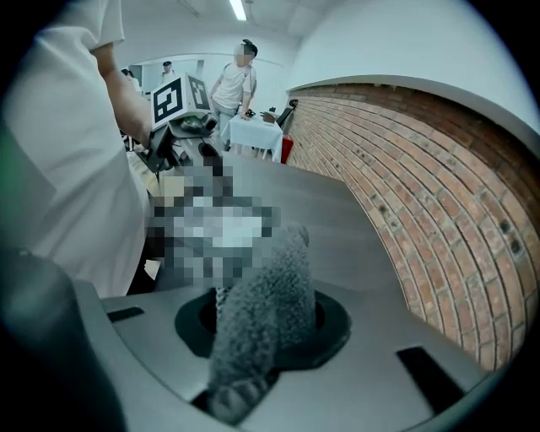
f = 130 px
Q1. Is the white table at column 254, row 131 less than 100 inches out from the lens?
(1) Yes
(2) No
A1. 1

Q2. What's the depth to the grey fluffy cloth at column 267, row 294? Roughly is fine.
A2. 2 inches.

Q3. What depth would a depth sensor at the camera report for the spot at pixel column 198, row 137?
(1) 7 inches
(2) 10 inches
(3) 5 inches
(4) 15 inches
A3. 1

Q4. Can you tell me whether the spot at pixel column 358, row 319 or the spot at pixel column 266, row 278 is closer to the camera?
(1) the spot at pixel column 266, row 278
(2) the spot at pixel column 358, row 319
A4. 1

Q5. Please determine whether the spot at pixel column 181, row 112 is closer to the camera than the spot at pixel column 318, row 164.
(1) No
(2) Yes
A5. 2

